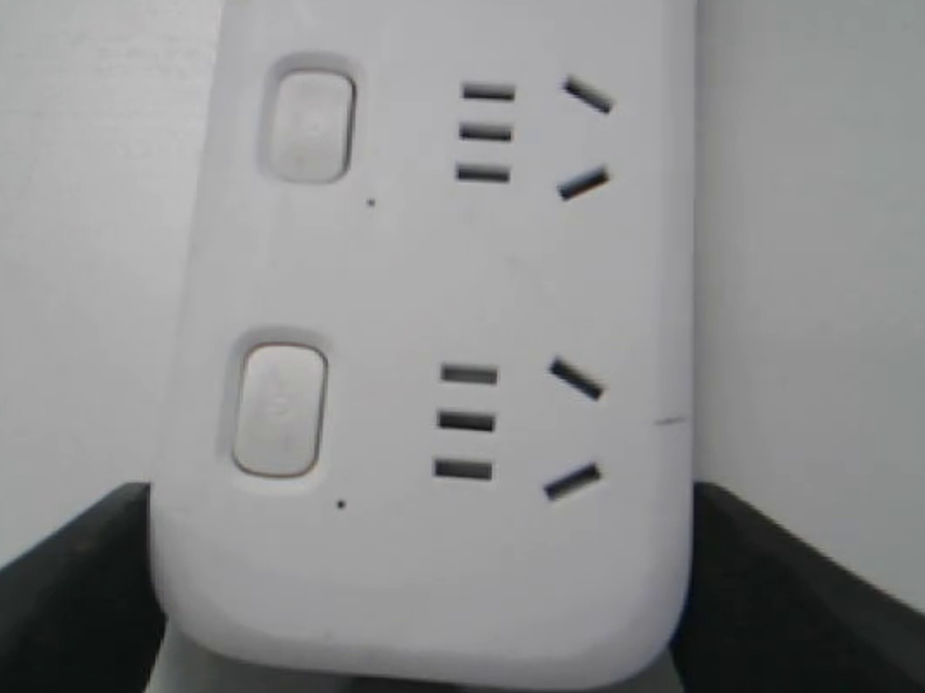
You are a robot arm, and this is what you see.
> What's the tool-frame vertical offset between the gripper's line and the power strip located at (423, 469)?
0.7 in up
